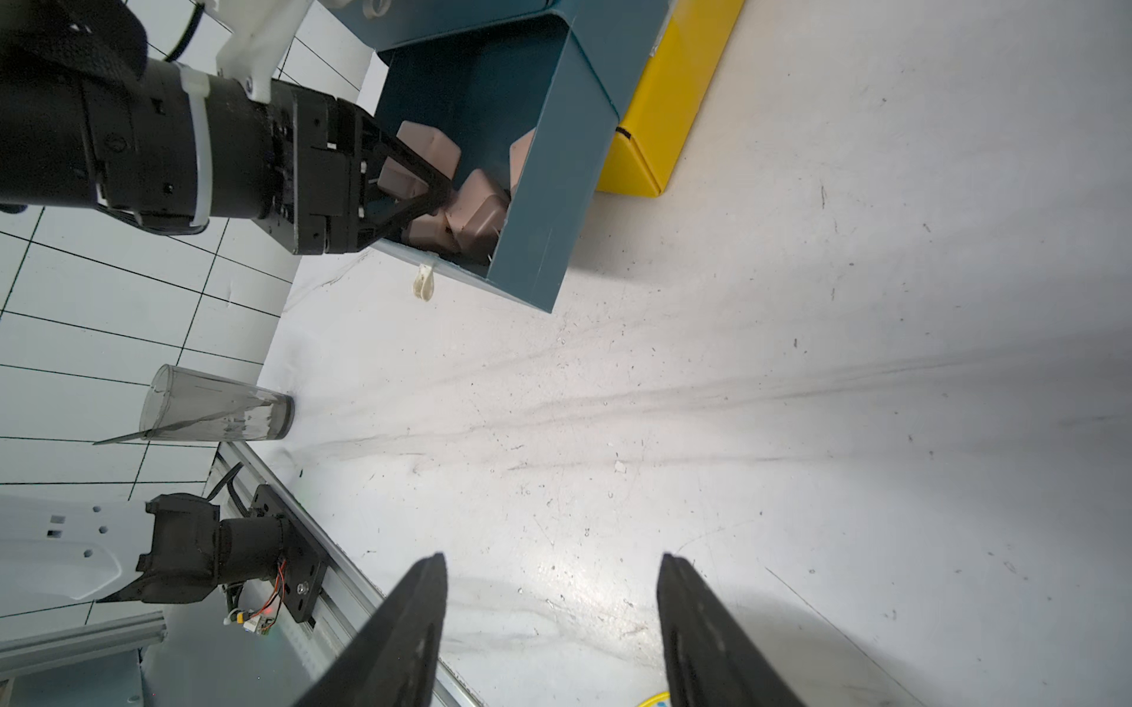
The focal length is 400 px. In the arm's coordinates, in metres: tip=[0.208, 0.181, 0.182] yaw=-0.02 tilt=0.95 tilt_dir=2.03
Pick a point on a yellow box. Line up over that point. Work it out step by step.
Yellow box: at (662, 111)
Going straight down, the gripper lands at: (713, 538)
Gap right in the picture ~ 0.010 m (as if seen from straight overhead; perspective puts the point's pixel left of the landing spot)
Gap up in the picture ~ 0.246 m
Picture right, in the arm's axes = (cos(yaw), sin(yaw)) = (cos(-0.02), sin(-0.02)) = (1.000, -0.020)
Picture up, in the arm's axes = (-sin(yaw), cos(yaw)) = (0.020, 1.000)
Move = gap right * picture right + gap up * picture up = 0.010 * (1.000, -0.020) + 0.246 * (0.020, 1.000) = (0.015, 0.246) m
New position = tip + move = (0.208, 0.181) + (0.015, 0.246) = (0.223, 0.427) m
Distance to move = sqrt(0.015**2 + 0.246**2) = 0.246 m
Lined up already (within 0.02 m)? 0.246 >= 0.02, so no
